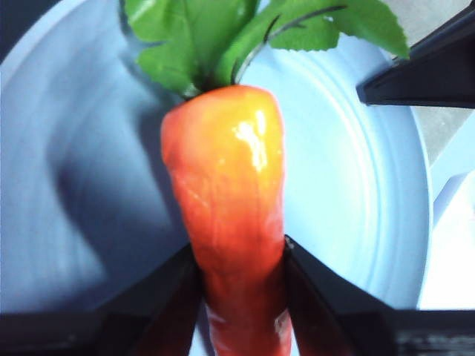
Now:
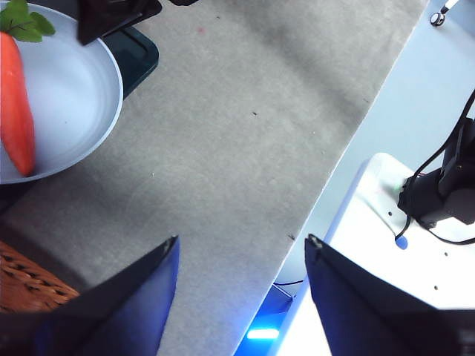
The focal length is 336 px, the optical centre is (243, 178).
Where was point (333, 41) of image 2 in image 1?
[444, 18]
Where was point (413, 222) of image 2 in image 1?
out of view
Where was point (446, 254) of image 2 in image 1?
out of view
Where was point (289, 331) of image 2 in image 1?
on the gripper
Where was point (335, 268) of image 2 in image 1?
on the gripper
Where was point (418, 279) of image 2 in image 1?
out of view
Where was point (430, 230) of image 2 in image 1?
out of view
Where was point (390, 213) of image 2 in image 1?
out of view
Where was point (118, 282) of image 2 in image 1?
on the gripper
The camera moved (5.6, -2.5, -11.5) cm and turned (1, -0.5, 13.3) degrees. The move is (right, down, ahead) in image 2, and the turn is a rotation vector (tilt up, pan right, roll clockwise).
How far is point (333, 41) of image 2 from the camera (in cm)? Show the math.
Same point in image 1: (444, 18)
Lens distortion: small
With the camera's turn undone = (444, 18) rotated by (-1, 0.5, -13.3) degrees = (405, -18)
Disparity in x = 405 - 333 = 72 px
Pixels from centre = 405 - 243 = 162 px
Depth = (focal length * move right - pixels from centre * move ahead) / disparity = (336 * 5.6 - 162 * (-11.5)) / 72 = (1881.6 - (-1863)) / 72 = 3744.6 / 72 = 52.0 cm
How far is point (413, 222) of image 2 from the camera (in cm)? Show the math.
Same point in image 1: out of view, so can't triangulate
Estimated depth: about 44.4 cm
